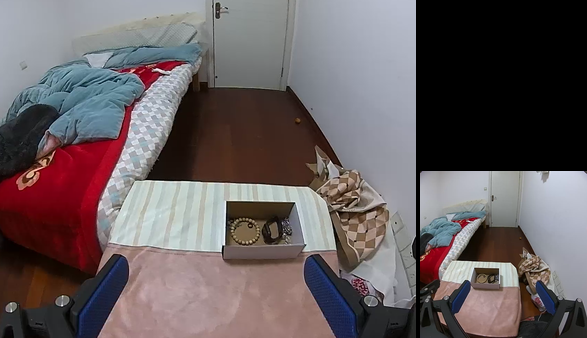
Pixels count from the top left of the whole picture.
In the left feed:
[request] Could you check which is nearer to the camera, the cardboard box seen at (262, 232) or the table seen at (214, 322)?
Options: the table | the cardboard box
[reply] the table
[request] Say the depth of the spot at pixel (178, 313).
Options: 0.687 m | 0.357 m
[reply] 0.357 m
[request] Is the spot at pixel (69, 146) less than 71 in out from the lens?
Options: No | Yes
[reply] Yes
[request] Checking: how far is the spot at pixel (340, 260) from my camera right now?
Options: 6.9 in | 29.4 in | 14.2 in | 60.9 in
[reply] 29.4 in
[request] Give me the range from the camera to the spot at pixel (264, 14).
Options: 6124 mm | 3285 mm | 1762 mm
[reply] 1762 mm
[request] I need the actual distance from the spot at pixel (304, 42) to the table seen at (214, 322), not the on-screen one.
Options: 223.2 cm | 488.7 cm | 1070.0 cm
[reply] 223.2 cm
